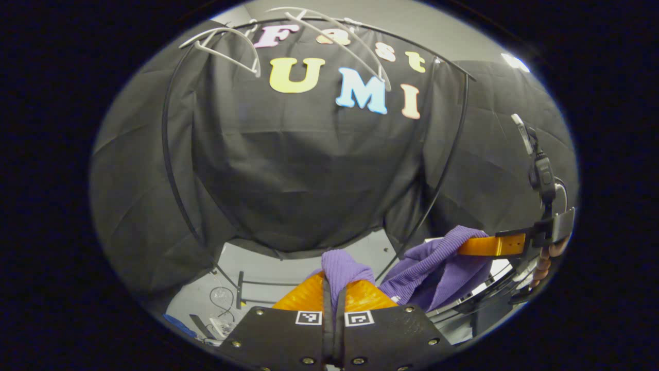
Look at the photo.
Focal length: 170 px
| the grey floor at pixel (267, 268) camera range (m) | 0.951 |
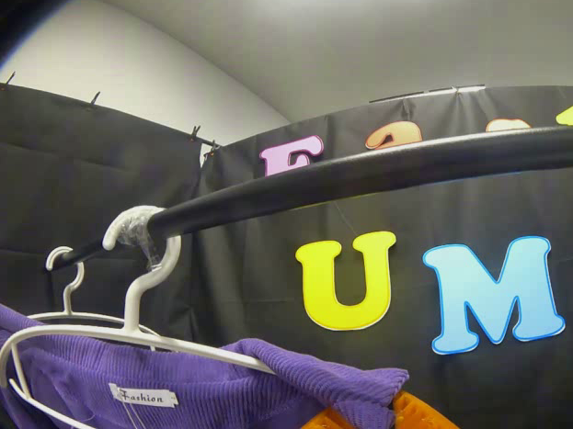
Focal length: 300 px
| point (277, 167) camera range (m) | 1.146 |
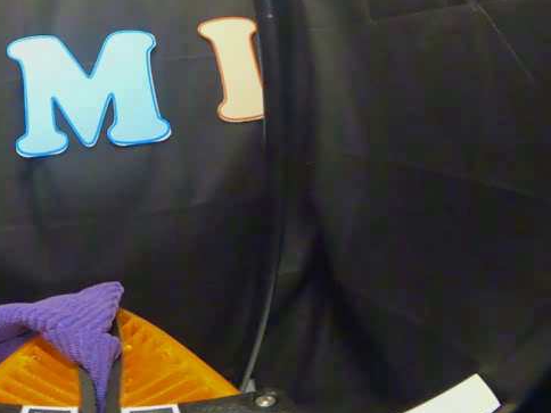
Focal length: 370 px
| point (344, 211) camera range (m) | 0.960 |
